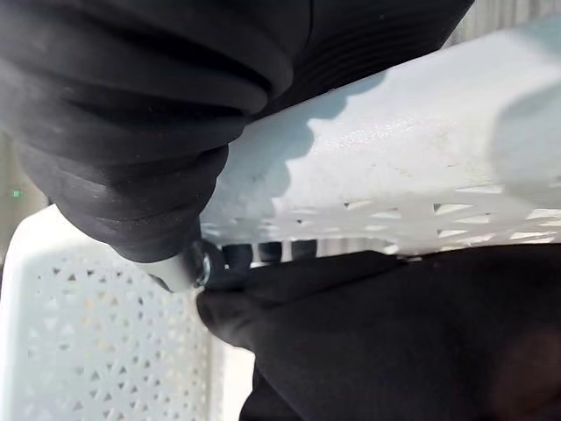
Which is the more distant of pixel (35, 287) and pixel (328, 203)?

Pixel (35, 287)

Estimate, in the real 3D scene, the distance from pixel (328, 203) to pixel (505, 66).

2.0 inches

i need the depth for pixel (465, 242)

4.8 inches

